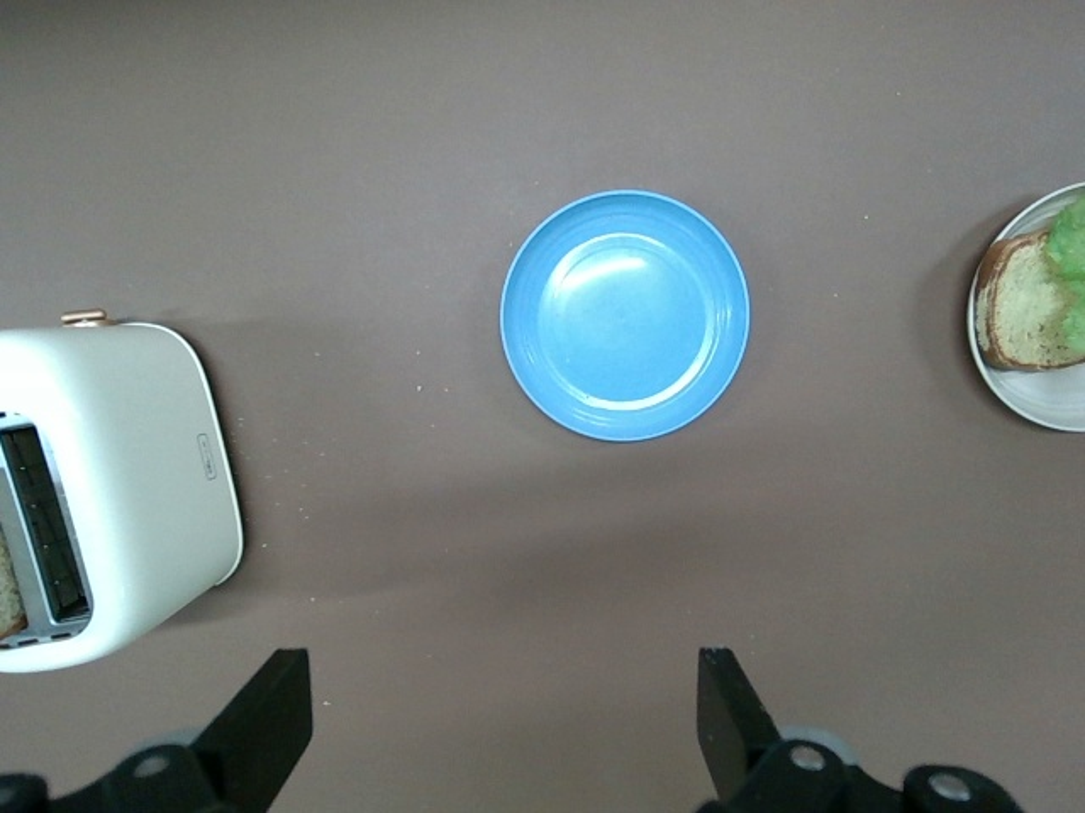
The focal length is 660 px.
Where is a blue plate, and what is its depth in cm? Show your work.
Location: (628, 297)
Endpoints: (500, 315), (748, 315)
Apparent size = 748 - 500 = 248 px
Real size ≈ 19.8 cm
Depth = focal length · real size / apparent size = 660 · 19.8 / 248 = 52.7 cm
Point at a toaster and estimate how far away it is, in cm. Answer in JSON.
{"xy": [119, 498], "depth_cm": 41.9}
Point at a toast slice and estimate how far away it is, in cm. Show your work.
Location: (1023, 304)
Endpoints: (1012, 239), (1034, 369)
Apparent size = √((1034 - 1012)² + (369 - 239)²) = 132 px
Real size ≈ 10.5 cm
Depth = focal length · real size / apparent size = 660 · 10.5 / 132 = 52.5 cm
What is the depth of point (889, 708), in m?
0.586
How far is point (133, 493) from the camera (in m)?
0.430
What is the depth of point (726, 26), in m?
0.515
